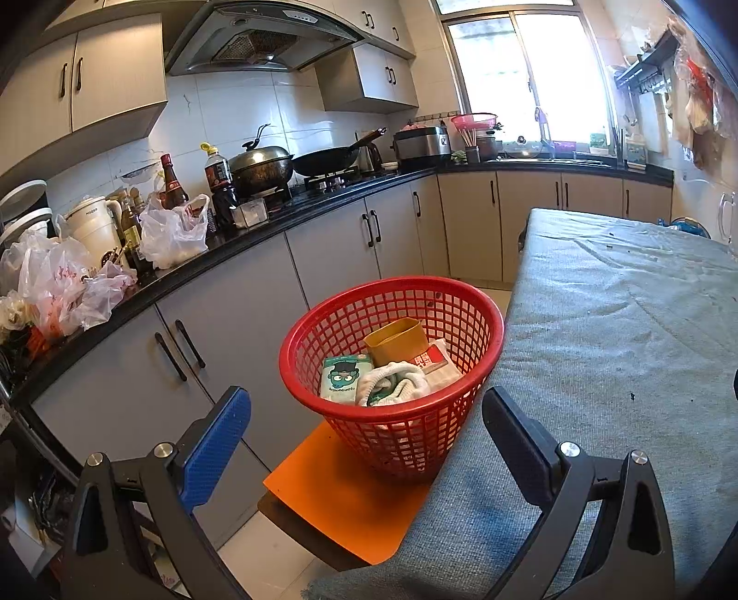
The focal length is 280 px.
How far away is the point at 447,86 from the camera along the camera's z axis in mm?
1555

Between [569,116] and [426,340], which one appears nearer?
[426,340]

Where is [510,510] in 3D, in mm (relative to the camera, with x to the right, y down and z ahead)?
(70, 100, 99)

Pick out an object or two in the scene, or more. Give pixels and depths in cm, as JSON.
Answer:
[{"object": "teal cartoon packet", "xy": [341, 378], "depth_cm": 28.5}, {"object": "yellow cup", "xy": [396, 343], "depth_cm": 29.8}, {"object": "red-and-white packet", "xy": [435, 364], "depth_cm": 26.1}, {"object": "black counter", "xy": [184, 272], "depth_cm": 51.2}, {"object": "crumpled white wrapper", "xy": [392, 387], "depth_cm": 23.3}, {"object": "orange stool", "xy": [341, 498], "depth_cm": 28.4}]

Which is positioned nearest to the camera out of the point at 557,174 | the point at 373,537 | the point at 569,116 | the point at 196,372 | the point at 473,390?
the point at 473,390

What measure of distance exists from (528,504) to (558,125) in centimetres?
221.0

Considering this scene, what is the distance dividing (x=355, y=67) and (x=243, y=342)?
1534 mm

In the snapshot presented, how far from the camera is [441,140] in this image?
1.426 meters

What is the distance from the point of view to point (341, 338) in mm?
346

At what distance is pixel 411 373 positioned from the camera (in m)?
0.232

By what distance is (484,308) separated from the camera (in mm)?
254

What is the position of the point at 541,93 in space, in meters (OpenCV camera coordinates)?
(1.219, -1.493, 1.268)

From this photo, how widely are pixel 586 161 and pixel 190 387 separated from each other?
2110 millimetres

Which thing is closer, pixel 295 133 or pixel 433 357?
pixel 433 357

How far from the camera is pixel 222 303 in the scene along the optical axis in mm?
603

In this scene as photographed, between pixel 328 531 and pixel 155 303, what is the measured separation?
523 mm

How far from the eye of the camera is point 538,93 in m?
1.275

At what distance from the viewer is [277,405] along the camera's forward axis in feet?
2.548
